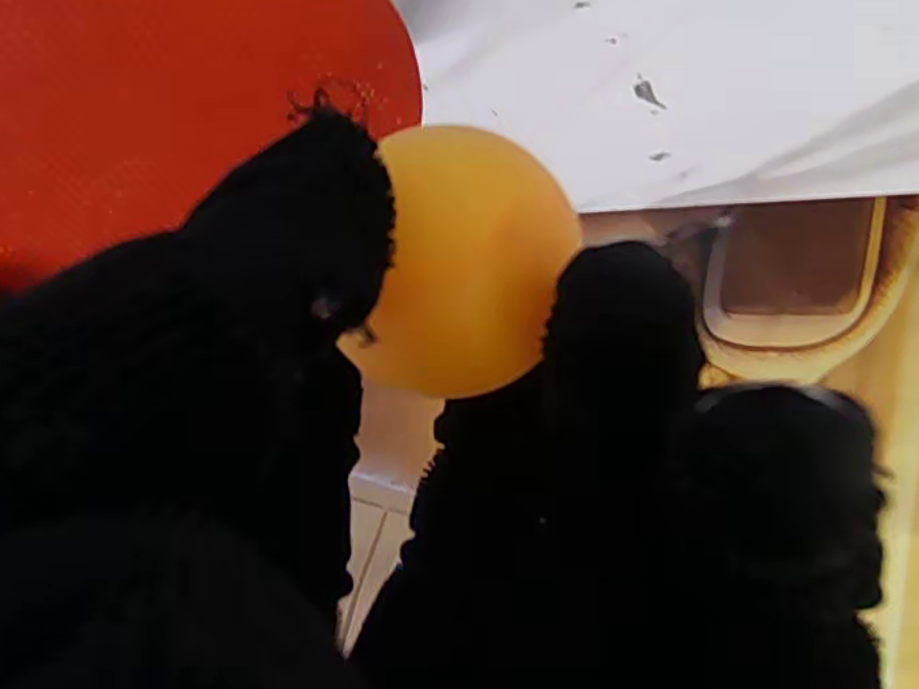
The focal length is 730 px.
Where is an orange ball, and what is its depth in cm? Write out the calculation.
Pixel: (488, 230)
Edge pixels: (441, 396), (492, 134)
Apparent span = √((492 − 441)² + (396 − 134)²) = 267 px
True span ≈ 4.2 cm
Distance from the camera = focal length × true span / apparent span = 730 × 4.2 / 267 = 11.5 cm
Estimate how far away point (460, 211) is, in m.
0.109
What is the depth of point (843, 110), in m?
0.323
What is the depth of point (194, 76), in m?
0.190
